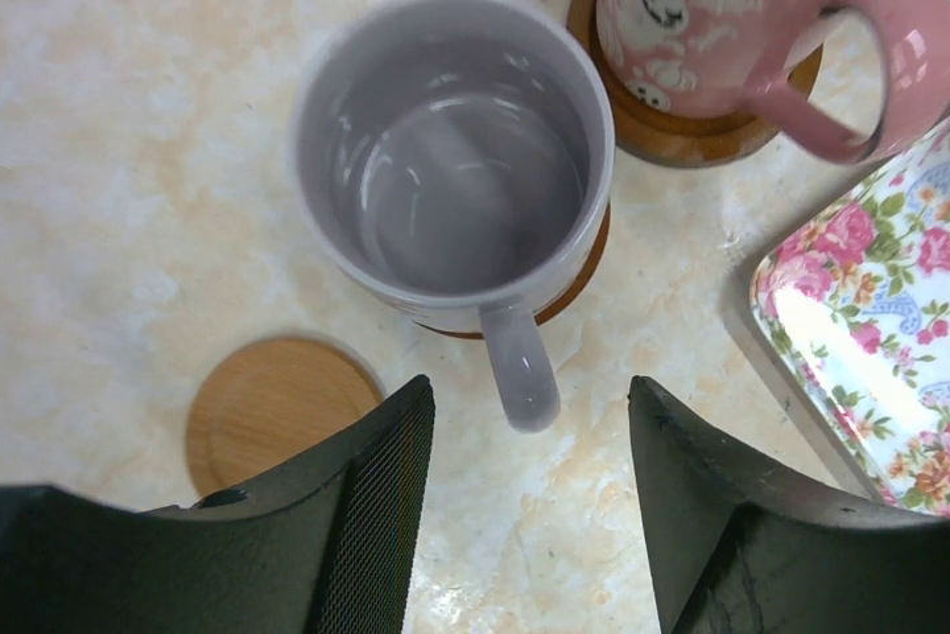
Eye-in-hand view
Is my end effector aligned on the pink mug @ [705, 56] inside 29 millimeters? Format: JSON
=> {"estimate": false}
sideways offset the floral tray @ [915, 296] vs gripper
I need it in mm. Format: JSON Use signs: + is right.
=> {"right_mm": 165}
How far would my fingertips travel in a straight line to get to the brown coaster @ [289, 390], in mm? Format: JSON
=> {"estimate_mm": 143}
Along the approach direction, how far is the pink mug past the fingertips, in mm? Format: JSON
=> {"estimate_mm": 100}
How far in the gripper's pointing direction does the floral tray lie beyond the fingertips, in mm? Format: JSON
=> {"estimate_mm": 83}
